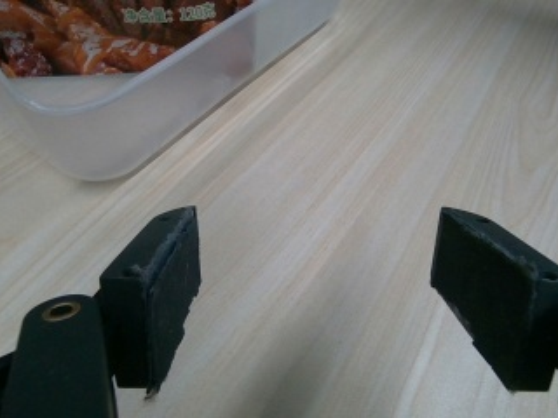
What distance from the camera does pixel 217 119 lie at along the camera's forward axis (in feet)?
0.665

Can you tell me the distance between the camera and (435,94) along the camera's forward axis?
0.232m

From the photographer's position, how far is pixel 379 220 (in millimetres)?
175

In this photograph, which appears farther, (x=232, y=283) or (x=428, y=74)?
(x=428, y=74)

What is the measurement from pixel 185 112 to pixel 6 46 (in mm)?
100

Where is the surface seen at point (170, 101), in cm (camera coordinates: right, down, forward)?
(-4.5, -4.4, 15.7)

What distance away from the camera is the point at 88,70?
0.203 metres

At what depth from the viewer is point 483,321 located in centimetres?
7.5

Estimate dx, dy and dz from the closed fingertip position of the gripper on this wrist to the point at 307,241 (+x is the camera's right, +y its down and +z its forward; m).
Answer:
(0.001, 0.006, 0.052)

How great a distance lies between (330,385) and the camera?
13.3 centimetres

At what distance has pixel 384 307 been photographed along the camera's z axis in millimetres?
151

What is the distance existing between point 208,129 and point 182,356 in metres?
0.113

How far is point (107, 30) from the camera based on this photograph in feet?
0.605

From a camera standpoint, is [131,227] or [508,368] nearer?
[508,368]

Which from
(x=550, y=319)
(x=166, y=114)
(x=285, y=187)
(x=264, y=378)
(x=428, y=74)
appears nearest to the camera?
(x=550, y=319)

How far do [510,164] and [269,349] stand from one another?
164 millimetres

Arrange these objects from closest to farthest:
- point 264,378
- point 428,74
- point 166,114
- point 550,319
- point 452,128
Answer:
point 550,319, point 264,378, point 166,114, point 452,128, point 428,74

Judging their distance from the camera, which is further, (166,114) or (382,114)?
(382,114)

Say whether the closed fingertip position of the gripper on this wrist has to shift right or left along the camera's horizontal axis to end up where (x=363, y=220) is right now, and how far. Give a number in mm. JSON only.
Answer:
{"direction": "right", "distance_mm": 28}

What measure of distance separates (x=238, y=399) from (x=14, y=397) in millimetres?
93

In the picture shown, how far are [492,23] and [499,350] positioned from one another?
30.7cm

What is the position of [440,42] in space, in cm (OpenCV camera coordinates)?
(11.6, -11.9, 26.8)

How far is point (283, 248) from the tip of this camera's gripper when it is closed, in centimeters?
5.0

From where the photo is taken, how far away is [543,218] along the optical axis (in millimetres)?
184

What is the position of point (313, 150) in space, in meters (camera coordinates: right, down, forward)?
(0.018, -0.030, 0.196)

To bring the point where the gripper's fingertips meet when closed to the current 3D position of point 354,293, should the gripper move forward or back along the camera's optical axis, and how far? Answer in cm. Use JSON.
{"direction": "forward", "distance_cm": 4.0}

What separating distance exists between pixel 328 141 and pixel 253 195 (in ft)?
0.176
